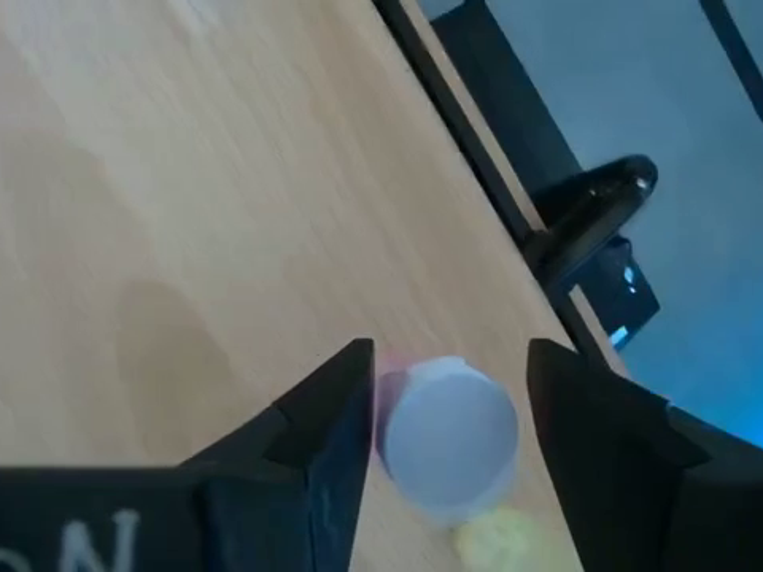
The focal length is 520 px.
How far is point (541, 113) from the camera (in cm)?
63.1
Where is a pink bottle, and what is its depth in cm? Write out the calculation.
Location: (444, 434)
Endpoints: (408, 499), (490, 378)
Apparent size = sqrt((490 - 408)^2 + (499 - 378)^2) = 146 px
True size: about 2.6 cm
Distance from the camera = focal length * true size / apparent size = 520 * 2.6 / 146 = 9.3 cm
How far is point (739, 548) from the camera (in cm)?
5.0
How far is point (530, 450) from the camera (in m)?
0.165
